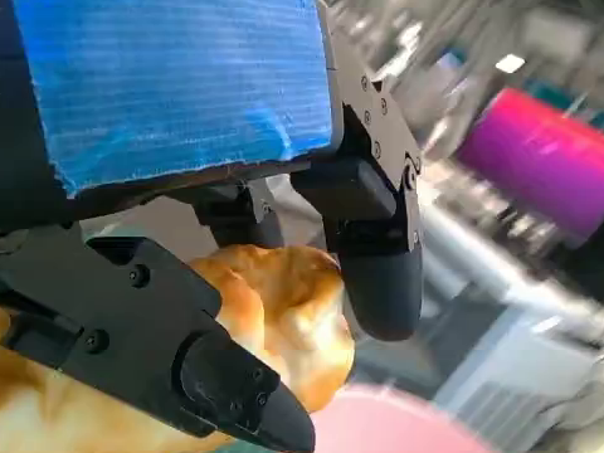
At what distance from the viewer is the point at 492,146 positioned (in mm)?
1778

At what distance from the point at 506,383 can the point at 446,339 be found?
0.267 m

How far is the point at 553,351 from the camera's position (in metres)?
1.478

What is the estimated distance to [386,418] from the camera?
0.887 feet

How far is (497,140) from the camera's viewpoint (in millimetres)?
1764

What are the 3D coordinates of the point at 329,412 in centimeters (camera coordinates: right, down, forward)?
(1.3, 9.1, 24.0)

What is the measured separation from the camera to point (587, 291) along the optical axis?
1.664m

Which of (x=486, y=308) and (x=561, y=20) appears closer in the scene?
(x=486, y=308)

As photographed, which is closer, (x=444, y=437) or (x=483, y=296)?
(x=444, y=437)

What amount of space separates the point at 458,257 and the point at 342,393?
3.870 ft

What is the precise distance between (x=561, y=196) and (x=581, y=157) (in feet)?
0.474

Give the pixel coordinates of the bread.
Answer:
[86,393]

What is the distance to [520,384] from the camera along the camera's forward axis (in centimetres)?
153.1

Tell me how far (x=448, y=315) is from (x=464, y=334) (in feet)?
0.229

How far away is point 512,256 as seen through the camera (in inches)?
63.56

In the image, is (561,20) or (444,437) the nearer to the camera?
(444,437)

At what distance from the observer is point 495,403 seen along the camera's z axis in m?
1.538

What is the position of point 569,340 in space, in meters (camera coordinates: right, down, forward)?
(0.850, 0.362, 1.504)
